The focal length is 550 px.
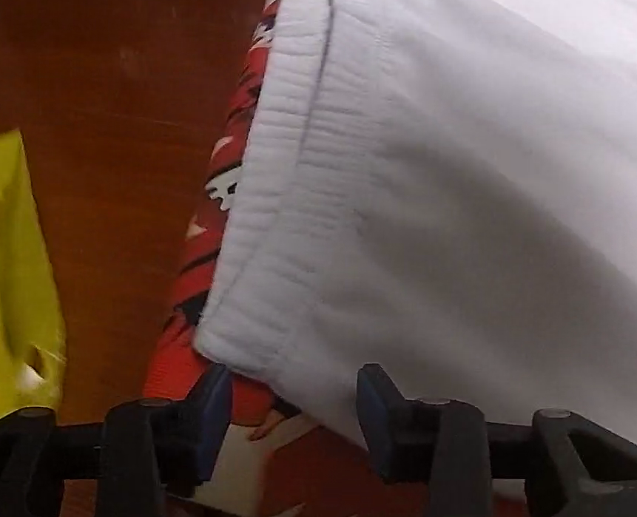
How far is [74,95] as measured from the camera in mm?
860

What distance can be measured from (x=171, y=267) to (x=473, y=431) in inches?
27.09

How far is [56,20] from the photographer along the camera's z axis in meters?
0.94

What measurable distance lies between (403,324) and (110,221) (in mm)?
683

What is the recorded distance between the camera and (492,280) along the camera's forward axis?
7.13 inches

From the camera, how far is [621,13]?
0.29 meters

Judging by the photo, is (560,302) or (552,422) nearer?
(552,422)

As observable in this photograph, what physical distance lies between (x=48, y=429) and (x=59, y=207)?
771 mm

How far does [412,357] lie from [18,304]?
610 mm

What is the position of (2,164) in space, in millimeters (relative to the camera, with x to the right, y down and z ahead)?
(-372, -110, 565)

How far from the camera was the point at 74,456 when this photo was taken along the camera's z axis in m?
0.09

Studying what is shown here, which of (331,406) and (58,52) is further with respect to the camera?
(58,52)

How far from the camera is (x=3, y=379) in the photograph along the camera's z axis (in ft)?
1.81

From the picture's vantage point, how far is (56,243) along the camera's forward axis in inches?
29.19

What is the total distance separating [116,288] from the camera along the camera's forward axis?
0.72 m

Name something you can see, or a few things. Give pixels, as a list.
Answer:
- white sweatshirt [557,179]

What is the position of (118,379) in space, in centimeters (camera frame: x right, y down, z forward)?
(-25.7, 15.7, 66.7)

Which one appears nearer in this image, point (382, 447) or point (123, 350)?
point (382, 447)
